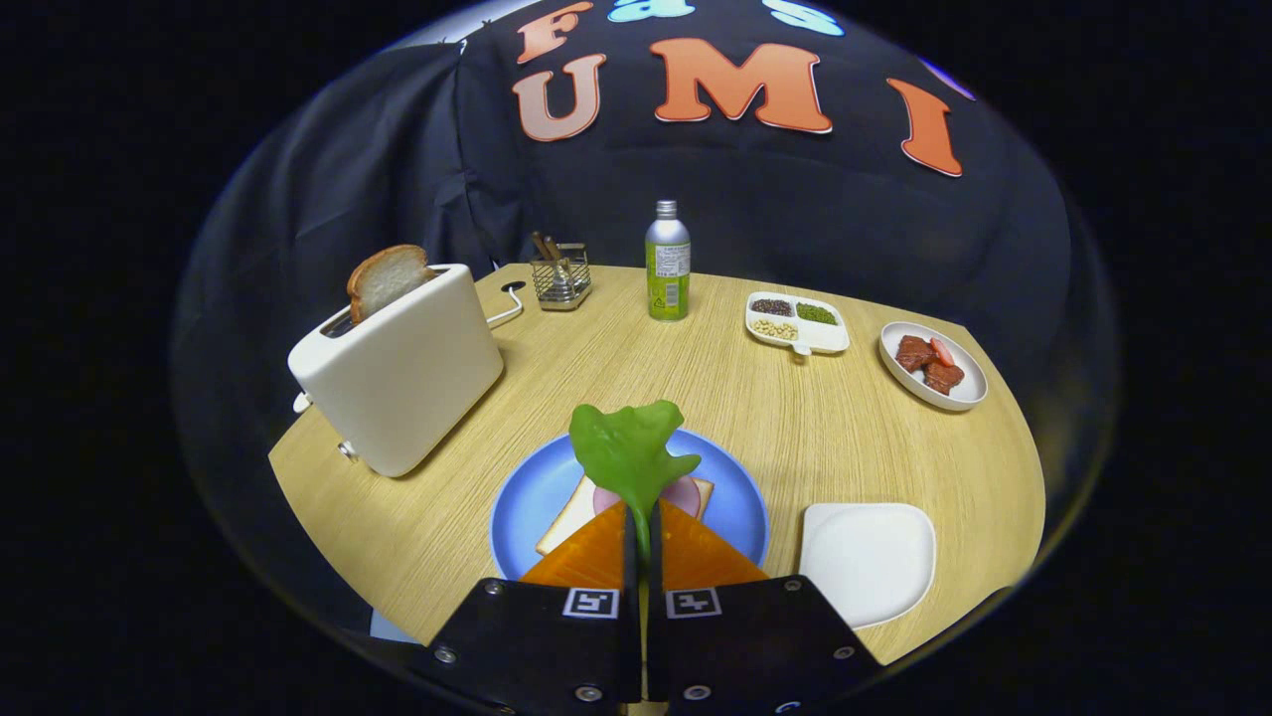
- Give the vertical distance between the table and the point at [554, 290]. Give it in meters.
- Approx. 0.040 m.
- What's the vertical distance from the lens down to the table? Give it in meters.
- Approx. 0.254 m.
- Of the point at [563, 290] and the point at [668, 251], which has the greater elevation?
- The point at [668, 251].
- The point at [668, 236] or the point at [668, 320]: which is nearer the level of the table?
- The point at [668, 320].
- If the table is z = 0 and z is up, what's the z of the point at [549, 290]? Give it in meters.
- Approx. 0.037 m.
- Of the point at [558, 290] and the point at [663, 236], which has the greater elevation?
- The point at [663, 236].
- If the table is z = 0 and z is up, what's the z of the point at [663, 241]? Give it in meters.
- Approx. 0.141 m.
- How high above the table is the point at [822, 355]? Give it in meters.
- Approx. 0.000 m.
